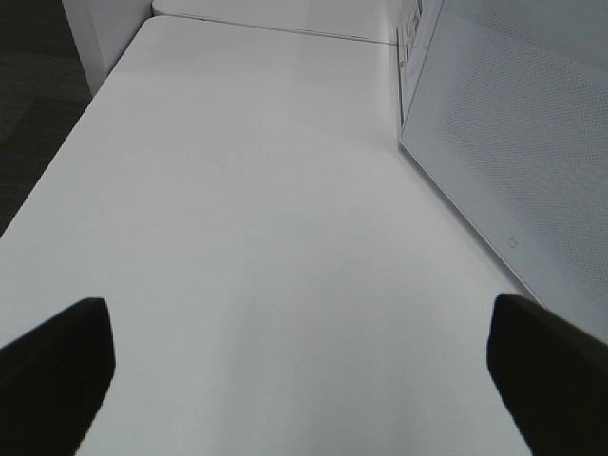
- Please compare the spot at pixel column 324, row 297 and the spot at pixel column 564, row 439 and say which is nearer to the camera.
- That's the spot at pixel column 564, row 439.
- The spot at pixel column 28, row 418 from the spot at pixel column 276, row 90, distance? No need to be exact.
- That's roughly 57 centimeters.
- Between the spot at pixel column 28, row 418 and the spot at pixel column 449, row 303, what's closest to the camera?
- The spot at pixel column 28, row 418 is closer.
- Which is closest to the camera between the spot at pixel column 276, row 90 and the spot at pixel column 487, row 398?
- I'd say the spot at pixel column 487, row 398.
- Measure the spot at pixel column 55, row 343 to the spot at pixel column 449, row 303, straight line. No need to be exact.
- Best guess: 38 centimeters.
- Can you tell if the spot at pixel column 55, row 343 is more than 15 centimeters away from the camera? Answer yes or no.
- no
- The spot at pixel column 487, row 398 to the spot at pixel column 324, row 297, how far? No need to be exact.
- 15 centimeters or so.
